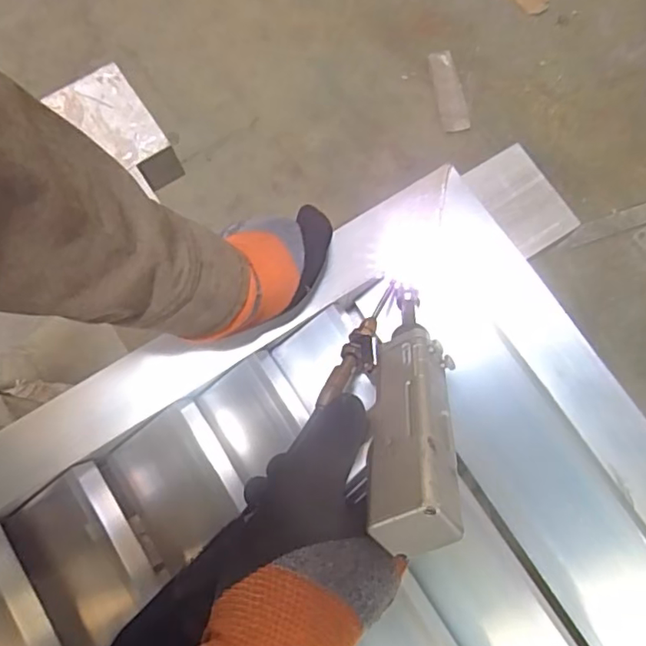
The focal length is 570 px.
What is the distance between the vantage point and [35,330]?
52.71 inches

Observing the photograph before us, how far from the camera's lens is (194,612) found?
296mm

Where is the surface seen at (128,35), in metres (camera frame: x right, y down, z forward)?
(-0.490, -0.727, 1.474)

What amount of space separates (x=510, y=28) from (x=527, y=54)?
0.083 metres

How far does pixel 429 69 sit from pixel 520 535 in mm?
1274

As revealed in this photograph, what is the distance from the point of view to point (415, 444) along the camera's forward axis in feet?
0.931

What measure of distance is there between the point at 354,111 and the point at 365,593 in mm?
1355

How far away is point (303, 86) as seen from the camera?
148.3 centimetres

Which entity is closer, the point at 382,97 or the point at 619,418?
the point at 619,418

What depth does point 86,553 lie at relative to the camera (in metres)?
0.451

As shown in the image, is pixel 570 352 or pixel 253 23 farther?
pixel 253 23

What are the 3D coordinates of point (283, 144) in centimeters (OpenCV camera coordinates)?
(-9.4, -42.5, 137.1)

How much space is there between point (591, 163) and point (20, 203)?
4.520 feet

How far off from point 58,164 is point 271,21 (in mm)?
1415

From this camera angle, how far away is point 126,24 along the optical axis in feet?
4.841

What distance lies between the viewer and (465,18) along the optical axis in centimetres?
143.6

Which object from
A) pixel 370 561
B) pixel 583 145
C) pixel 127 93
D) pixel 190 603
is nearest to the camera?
pixel 370 561

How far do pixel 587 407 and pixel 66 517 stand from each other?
41.0cm

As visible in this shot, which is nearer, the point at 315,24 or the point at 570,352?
the point at 570,352

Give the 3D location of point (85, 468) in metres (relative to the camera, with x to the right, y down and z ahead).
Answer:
(-0.181, 0.111, 0.446)

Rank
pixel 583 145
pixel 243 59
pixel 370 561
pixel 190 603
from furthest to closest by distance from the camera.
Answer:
pixel 243 59 → pixel 583 145 → pixel 190 603 → pixel 370 561

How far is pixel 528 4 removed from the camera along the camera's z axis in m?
1.439

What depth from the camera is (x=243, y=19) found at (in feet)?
4.959
